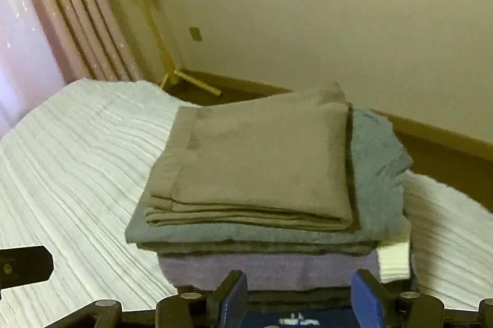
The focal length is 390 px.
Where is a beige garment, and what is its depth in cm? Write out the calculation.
Location: (265, 162)
Opposite edges: (160, 157), (346, 157)
Size in the image = 346 - 160 = 186 px
Real size ~ 20.0 cm
Distance = focal length * real size / size in the image = 390 * 20.0 / 186 = 41.9 cm
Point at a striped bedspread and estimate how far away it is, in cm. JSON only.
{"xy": [61, 183], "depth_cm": 79.6}
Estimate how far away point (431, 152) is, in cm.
146.6
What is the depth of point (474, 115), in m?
1.31
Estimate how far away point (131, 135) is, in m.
0.86
